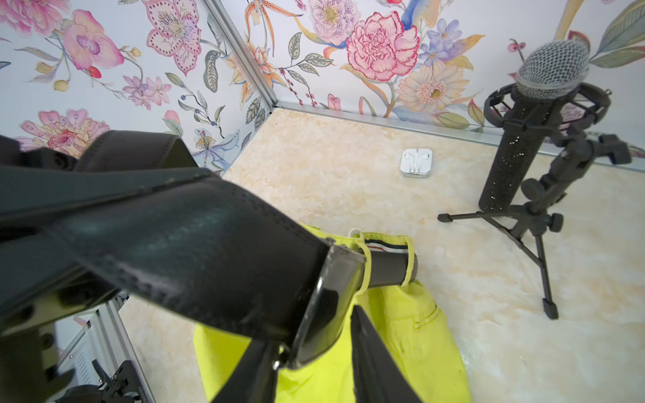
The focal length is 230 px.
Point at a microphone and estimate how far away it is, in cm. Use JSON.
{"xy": [552, 73], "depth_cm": 21.3}
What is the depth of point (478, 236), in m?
0.362
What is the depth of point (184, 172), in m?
0.076
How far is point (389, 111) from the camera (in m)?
0.552
